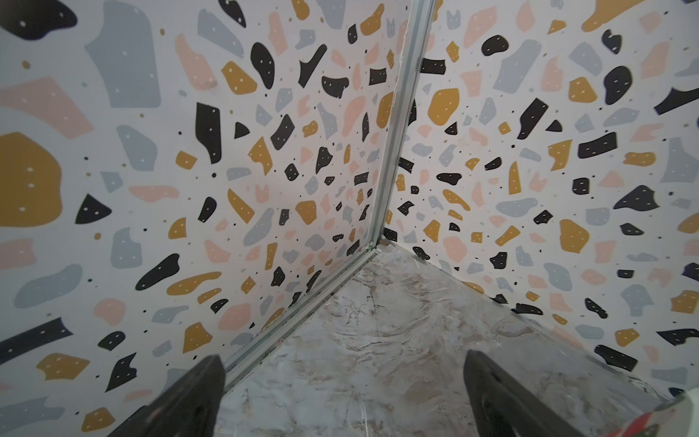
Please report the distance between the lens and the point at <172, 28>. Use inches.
8.4 inches

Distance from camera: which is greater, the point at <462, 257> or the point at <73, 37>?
The point at <462, 257>

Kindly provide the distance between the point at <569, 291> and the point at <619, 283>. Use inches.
2.7 inches

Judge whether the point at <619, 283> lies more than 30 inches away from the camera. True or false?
False

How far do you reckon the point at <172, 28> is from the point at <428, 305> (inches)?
21.4 inches

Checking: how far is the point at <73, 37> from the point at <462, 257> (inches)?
25.7 inches

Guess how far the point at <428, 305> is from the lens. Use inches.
20.3 inches

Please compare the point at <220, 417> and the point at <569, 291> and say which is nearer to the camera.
The point at <220, 417>

